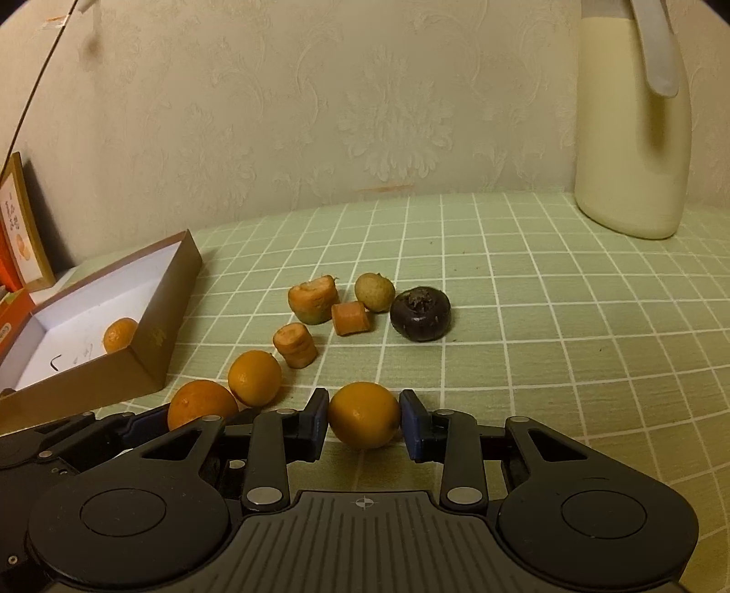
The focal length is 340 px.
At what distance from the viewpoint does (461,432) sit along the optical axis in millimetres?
85

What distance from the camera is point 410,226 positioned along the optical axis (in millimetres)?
335

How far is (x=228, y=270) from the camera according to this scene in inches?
13.69

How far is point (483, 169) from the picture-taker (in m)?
0.38

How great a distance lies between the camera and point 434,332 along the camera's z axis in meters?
0.21

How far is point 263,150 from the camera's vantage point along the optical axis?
41.0cm

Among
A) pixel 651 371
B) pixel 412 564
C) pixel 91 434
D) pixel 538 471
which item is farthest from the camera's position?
pixel 651 371

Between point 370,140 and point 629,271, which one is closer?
point 629,271

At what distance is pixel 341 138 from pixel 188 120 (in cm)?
23.2

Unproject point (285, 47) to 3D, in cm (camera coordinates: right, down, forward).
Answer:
(-9.6, -32.3, 31.3)

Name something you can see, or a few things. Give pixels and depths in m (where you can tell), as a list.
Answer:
- smooth orange (364, 413): 0.127 m
- framed card (21, 228)

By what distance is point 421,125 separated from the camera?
1.180ft

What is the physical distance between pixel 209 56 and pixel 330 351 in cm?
42.0

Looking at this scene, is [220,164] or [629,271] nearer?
[629,271]

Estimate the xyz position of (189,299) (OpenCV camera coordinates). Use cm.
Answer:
(-18.0, -1.5, 31.9)

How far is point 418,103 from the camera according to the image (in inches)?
13.48

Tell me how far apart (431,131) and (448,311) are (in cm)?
26.9

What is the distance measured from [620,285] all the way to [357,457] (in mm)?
229
